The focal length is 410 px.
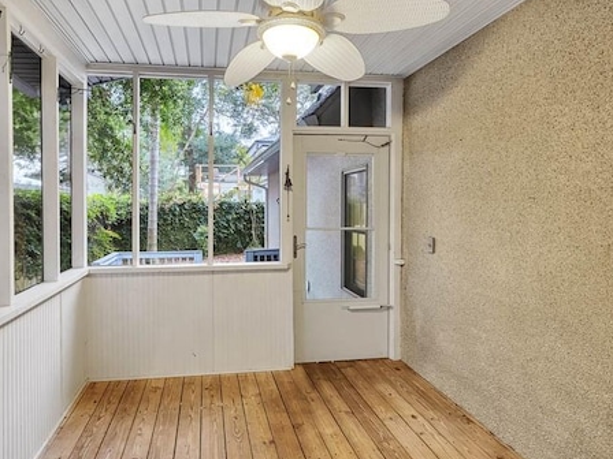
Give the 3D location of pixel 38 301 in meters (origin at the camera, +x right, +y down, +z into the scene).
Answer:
(-1.43, 0.39, 2.04)

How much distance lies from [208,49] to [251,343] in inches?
90.2

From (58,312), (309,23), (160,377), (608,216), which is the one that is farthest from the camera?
(160,377)

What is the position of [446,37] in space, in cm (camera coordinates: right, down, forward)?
(90, -126, 279)

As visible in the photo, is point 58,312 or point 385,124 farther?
point 385,124

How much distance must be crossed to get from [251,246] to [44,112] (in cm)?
180

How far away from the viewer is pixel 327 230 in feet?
11.9

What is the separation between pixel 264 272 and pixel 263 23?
7.03 ft

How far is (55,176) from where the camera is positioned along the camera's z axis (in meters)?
2.43

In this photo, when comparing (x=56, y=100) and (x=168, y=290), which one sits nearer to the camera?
(x=56, y=100)

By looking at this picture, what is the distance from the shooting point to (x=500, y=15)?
2.49 metres

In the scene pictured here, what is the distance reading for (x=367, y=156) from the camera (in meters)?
3.69

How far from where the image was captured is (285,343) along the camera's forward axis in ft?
11.2

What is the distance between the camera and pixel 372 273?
3.71 meters

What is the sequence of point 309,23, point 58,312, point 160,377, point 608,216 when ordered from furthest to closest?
point 160,377 > point 58,312 > point 608,216 > point 309,23

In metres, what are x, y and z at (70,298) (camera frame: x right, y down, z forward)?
(-1.62, 0.48, 2.64)

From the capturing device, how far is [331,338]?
12.0 feet

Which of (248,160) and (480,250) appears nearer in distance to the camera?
(480,250)

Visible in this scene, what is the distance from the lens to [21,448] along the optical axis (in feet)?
6.14

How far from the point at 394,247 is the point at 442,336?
0.86 metres

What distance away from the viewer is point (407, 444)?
2448 millimetres

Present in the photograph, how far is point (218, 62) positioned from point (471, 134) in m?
1.90

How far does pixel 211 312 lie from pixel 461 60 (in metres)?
2.59
